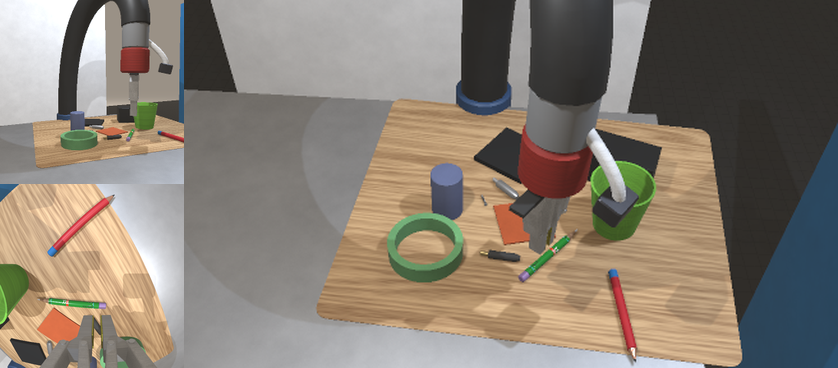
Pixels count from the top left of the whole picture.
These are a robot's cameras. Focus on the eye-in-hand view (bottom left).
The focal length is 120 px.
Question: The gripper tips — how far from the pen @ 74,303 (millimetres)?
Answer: 69 mm

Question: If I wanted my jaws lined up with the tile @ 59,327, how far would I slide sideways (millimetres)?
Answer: left: 68 mm

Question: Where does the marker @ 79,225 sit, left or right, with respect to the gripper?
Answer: left

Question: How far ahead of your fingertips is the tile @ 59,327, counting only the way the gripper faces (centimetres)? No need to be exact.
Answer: 7 cm

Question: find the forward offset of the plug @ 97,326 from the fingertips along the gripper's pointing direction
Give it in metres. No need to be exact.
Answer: 0.06 m

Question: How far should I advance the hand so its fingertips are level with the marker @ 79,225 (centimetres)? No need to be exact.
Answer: 5 cm

